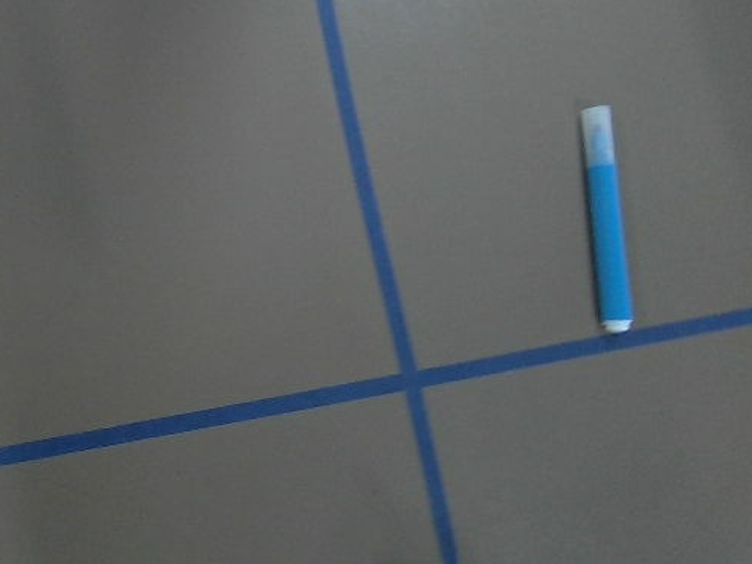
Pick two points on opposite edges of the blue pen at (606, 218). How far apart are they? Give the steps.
True size: about 13.5 cm
Edges: (595, 107), (618, 332)
Size in the image = sqrt((618 - 595)^2 + (332 - 107)^2) = 226 px
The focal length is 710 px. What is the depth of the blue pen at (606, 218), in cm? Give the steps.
Depth = focal length * true size / size in the image = 710 * 13.5 / 226 = 42.4 cm
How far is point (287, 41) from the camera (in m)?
0.42
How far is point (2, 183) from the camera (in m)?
0.40
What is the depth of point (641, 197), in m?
0.42
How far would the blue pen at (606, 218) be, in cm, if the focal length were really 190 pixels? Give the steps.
Depth = focal length * true size / size in the image = 190 * 13.5 / 226 = 11.3 cm
